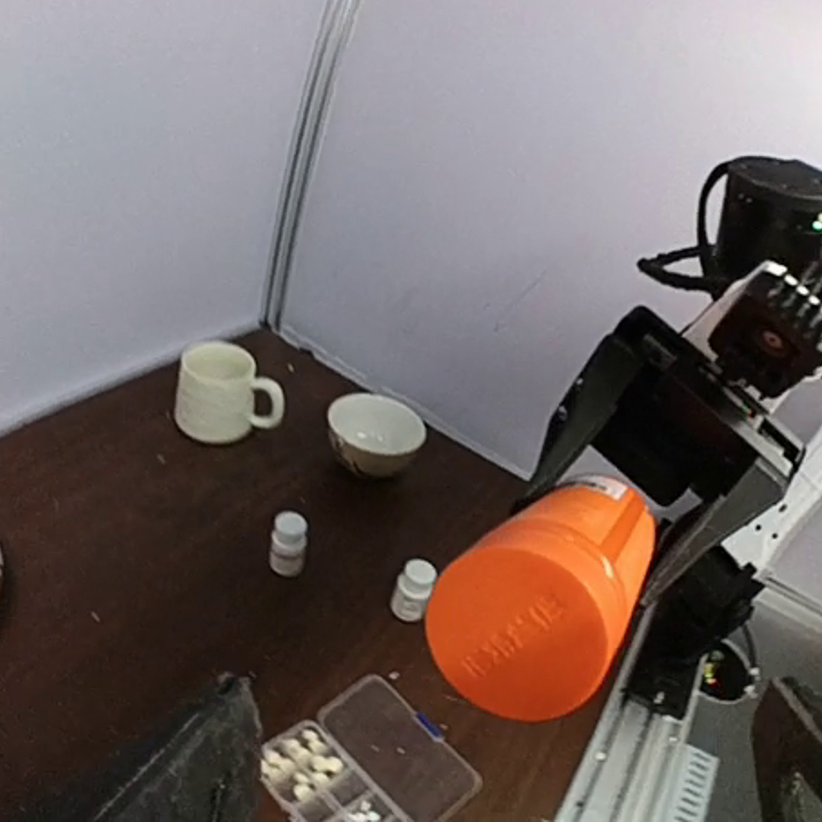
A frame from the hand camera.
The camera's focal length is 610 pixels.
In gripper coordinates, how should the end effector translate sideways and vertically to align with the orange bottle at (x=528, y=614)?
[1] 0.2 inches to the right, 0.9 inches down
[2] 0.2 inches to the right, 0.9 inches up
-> [1]
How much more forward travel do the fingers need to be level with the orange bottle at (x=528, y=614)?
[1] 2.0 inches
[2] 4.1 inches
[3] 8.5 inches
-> [1]
